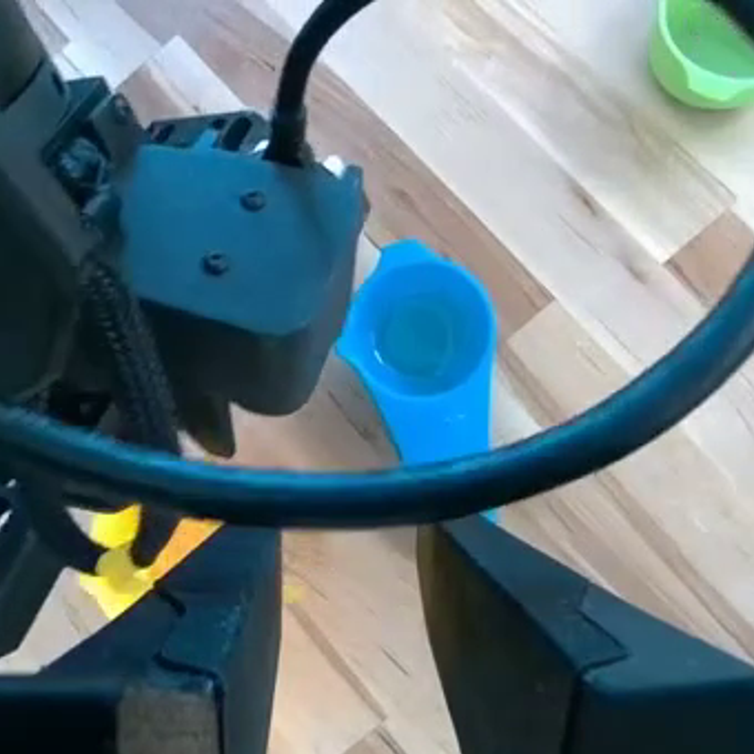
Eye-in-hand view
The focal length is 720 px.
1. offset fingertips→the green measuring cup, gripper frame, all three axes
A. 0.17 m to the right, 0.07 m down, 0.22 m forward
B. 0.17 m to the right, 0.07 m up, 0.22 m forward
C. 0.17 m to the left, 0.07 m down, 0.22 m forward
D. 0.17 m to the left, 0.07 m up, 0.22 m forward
B.
